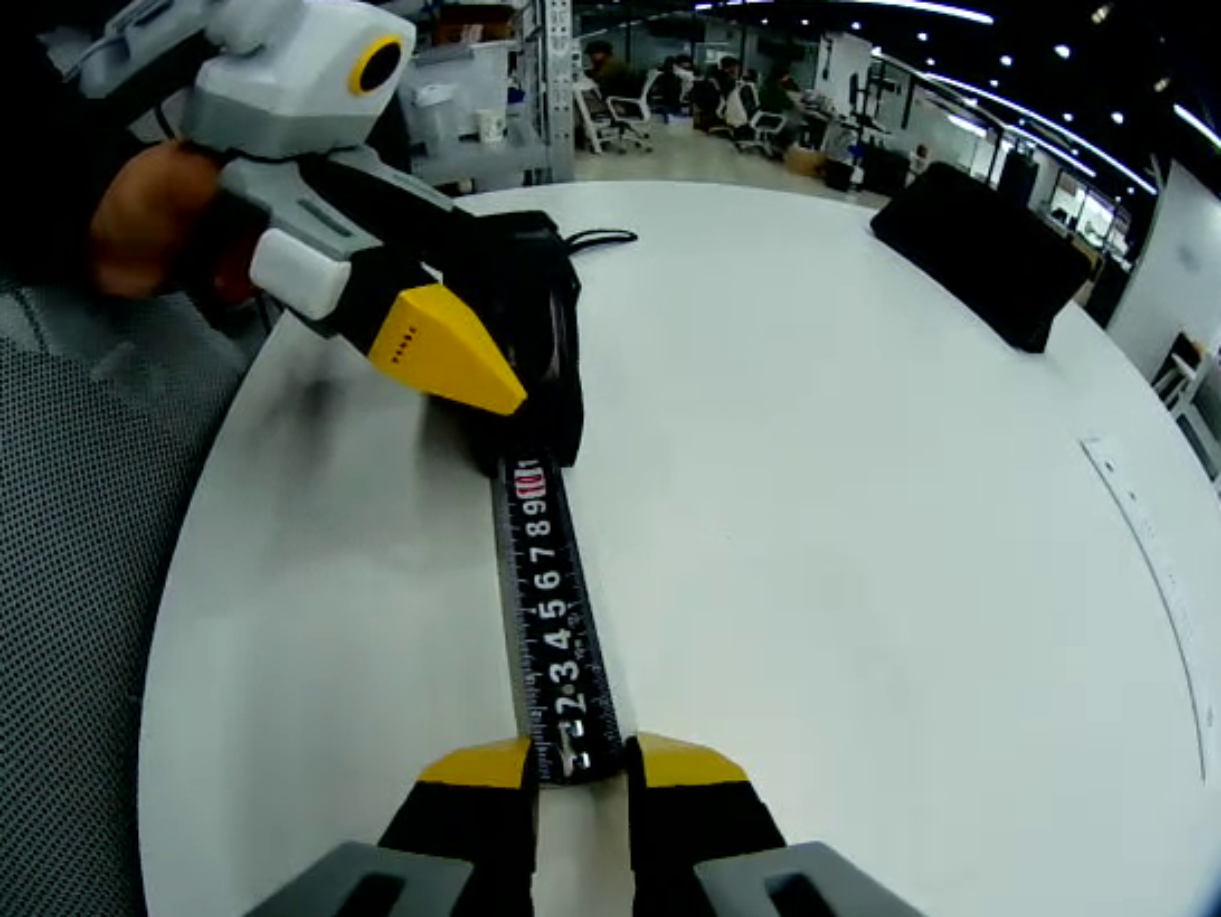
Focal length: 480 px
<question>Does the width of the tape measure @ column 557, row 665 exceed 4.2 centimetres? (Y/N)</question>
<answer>N</answer>
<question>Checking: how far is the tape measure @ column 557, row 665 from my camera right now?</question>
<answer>Approx. 12.6 centimetres</answer>
